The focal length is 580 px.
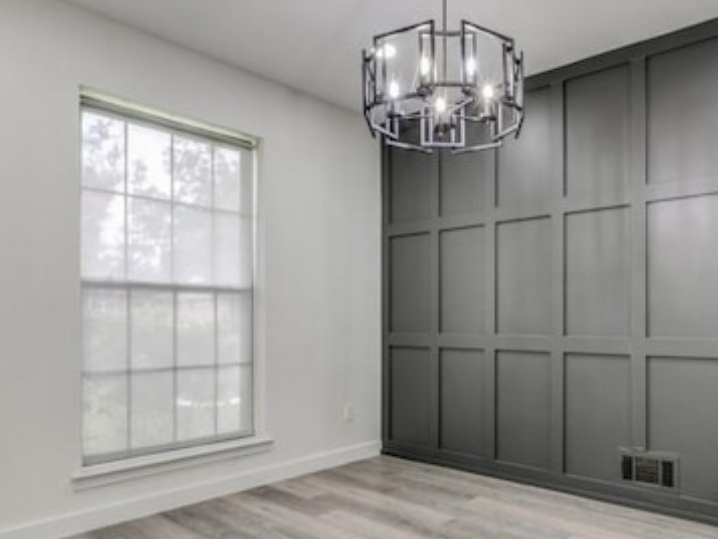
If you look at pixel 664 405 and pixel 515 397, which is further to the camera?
pixel 515 397

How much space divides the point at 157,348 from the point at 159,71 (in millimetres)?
1627

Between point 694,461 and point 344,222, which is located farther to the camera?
point 344,222

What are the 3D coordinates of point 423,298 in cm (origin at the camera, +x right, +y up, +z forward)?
(52, -24, 454)

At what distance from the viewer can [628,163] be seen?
3.42 m

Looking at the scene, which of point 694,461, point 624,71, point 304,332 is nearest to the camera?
point 694,461

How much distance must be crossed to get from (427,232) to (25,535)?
3.13 meters

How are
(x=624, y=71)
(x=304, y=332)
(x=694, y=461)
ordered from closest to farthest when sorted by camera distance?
(x=694, y=461), (x=624, y=71), (x=304, y=332)

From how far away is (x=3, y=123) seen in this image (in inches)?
123

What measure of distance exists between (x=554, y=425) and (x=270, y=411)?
193 cm

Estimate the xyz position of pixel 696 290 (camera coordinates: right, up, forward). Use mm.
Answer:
(1901, -120, 3067)

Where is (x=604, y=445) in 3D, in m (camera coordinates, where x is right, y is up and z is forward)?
(1.53, -1.10, 3.37)

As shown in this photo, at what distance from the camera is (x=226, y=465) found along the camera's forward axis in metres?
3.80

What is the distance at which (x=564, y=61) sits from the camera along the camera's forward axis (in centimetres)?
372

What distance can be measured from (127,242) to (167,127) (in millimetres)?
765

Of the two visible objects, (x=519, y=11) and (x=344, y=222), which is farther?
(x=344, y=222)

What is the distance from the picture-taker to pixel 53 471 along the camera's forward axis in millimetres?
3100

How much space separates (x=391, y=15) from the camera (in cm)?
330

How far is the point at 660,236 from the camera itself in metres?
3.24

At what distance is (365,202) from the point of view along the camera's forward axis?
15.8 ft

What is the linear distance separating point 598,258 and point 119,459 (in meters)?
3.07

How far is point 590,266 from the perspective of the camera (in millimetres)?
3546

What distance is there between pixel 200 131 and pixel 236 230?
65 cm
